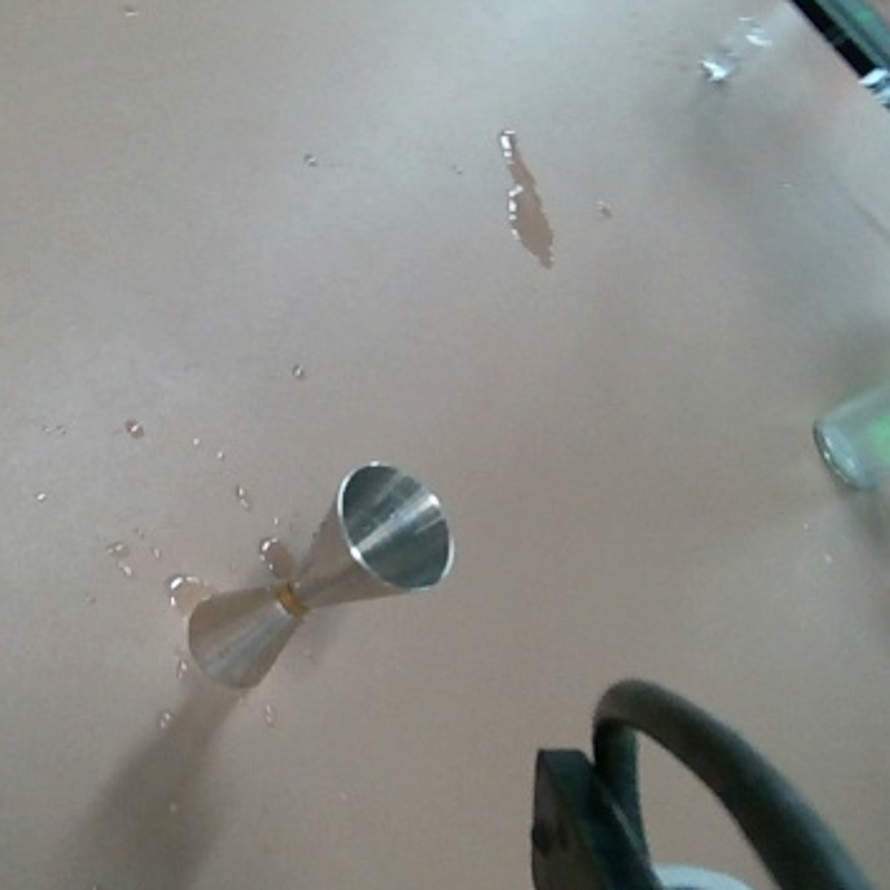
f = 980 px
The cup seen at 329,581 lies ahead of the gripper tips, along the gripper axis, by 18 cm.
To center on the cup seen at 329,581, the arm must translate right.
